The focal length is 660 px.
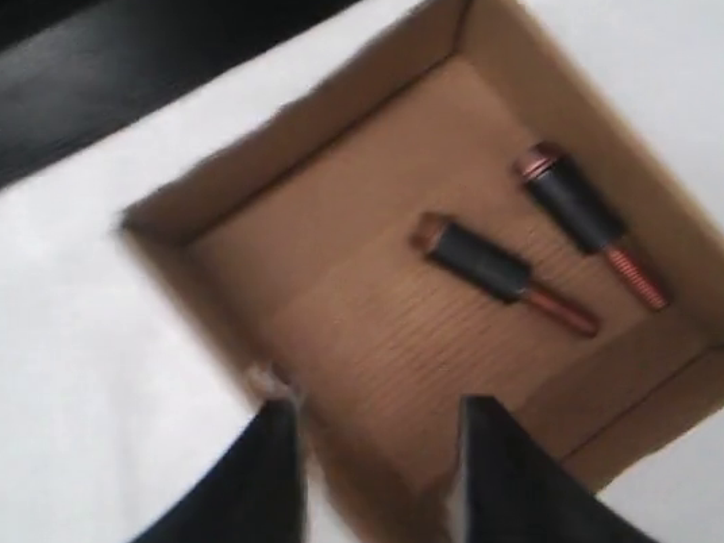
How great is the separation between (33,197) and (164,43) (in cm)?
7.4

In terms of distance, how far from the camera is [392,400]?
0.828ft

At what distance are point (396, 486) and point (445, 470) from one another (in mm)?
19

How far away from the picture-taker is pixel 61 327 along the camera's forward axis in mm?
236

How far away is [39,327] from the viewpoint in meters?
0.235

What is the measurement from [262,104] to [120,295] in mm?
88

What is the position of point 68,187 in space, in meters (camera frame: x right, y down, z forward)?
(-0.106, -0.030, 0.243)

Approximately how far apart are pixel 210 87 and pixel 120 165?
44 millimetres

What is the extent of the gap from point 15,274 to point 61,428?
0.056 meters

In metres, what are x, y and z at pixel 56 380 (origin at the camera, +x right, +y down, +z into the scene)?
(-0.105, 0.037, 0.234)

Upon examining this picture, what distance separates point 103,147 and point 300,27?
0.087 m

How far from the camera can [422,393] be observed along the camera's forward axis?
25.4 cm

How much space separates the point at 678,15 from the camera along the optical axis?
0.873 ft

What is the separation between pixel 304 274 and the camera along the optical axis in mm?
252

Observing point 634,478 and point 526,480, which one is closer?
point 526,480

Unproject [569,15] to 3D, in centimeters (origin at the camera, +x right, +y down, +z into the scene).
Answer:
(8.2, -10.1, 26.2)

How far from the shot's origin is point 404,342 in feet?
0.834

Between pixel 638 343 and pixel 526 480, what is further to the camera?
pixel 638 343

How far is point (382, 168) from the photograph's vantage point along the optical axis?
25.8cm

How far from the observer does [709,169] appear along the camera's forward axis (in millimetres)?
259

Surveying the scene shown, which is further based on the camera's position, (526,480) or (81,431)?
(81,431)
